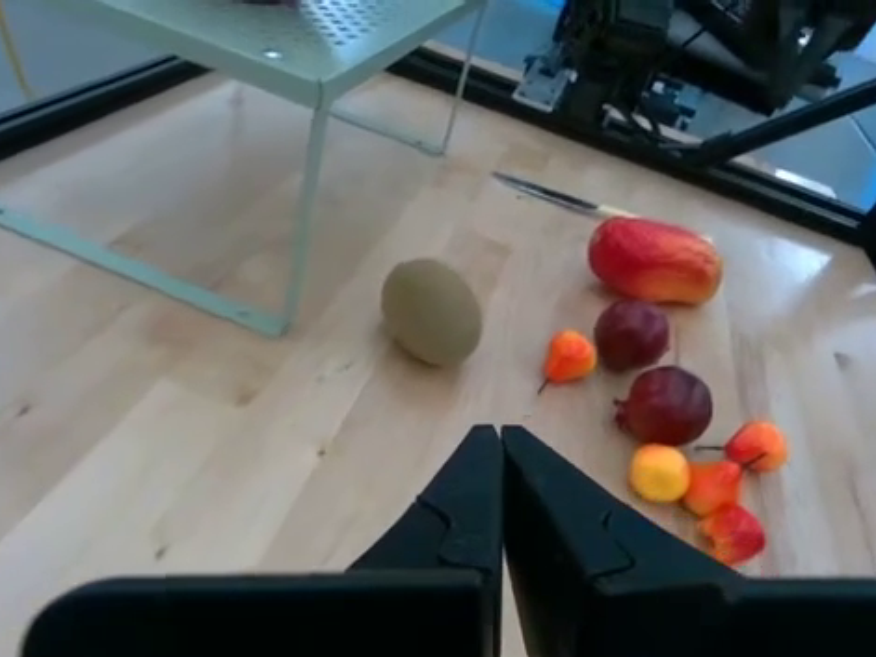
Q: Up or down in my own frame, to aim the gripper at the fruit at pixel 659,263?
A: Go down.
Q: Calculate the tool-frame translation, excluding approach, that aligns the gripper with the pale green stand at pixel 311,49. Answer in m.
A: Move 0.071 meters left and 0.088 meters up.
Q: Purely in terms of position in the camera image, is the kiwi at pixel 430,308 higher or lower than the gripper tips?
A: The kiwi at pixel 430,308 is higher in the camera image.
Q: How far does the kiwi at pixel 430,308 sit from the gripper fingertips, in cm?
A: The kiwi at pixel 430,308 is 24.0 centimeters away.
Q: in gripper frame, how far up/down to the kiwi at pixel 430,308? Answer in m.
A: Move 0.045 meters down.
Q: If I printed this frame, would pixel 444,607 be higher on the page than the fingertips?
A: No.
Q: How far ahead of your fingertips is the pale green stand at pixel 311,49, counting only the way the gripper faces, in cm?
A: Still 21.7 centimeters.
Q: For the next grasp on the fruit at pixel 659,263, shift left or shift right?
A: For the fruit at pixel 659,263, it's right.
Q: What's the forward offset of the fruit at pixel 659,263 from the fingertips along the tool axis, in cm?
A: That'd be 34.1 centimeters.
